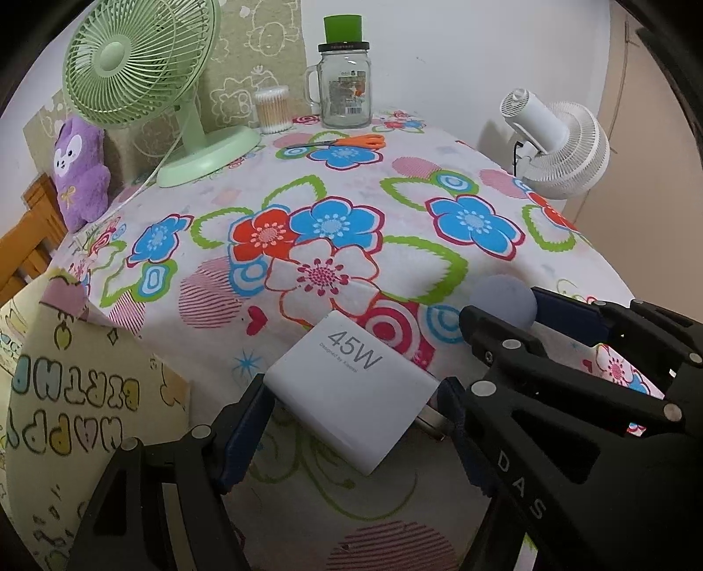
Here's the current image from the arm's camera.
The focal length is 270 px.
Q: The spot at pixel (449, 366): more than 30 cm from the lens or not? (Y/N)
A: N
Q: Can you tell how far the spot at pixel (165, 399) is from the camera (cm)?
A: 9.3 cm
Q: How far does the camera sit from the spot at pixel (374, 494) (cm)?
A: 9.4 cm
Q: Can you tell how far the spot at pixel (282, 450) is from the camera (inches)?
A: 4.2 in
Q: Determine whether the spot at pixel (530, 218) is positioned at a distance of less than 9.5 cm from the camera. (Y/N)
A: N
